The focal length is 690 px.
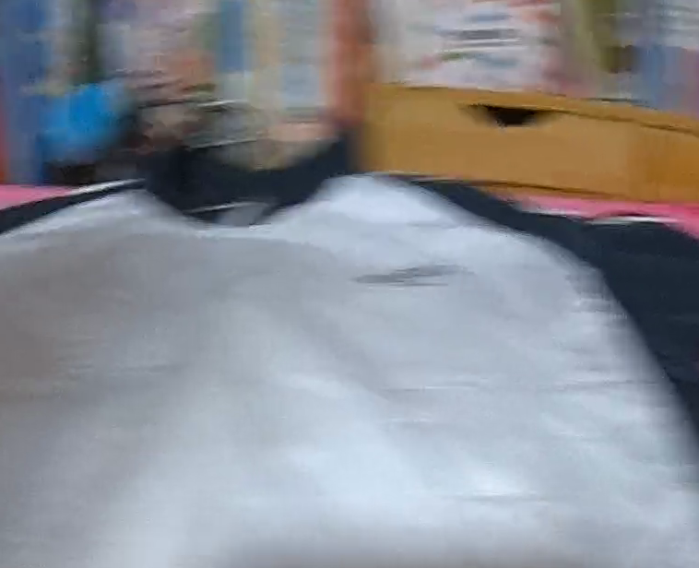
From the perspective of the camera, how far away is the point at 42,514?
162 mm

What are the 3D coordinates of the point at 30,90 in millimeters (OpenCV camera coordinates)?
(-304, -198, 602)

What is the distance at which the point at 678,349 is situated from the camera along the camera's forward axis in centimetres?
24.7

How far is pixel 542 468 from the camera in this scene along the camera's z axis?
0.185 metres

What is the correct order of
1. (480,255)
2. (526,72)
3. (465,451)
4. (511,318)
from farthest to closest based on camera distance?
(526,72) > (480,255) > (511,318) > (465,451)

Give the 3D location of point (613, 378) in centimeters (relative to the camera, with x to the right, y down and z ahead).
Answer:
(9.3, 3.1, 23.0)

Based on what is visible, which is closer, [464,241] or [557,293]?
[557,293]

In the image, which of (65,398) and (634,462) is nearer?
(634,462)

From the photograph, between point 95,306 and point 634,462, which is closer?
point 634,462

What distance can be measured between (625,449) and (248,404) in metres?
0.117

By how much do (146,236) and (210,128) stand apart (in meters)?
0.269

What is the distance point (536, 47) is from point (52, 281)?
43.8 centimetres

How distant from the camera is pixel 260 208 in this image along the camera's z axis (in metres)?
0.468

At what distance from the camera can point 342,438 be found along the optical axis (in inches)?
7.77

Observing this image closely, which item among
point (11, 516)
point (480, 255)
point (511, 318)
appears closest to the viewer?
point (11, 516)

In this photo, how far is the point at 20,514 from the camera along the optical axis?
162mm

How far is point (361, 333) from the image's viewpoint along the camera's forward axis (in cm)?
26.5

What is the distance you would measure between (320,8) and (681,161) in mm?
345

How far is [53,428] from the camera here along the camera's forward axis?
0.656ft

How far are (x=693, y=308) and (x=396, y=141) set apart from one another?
13.78 inches

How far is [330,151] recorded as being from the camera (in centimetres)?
52.1

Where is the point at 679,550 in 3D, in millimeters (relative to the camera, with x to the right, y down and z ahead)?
(83, 64, 150)
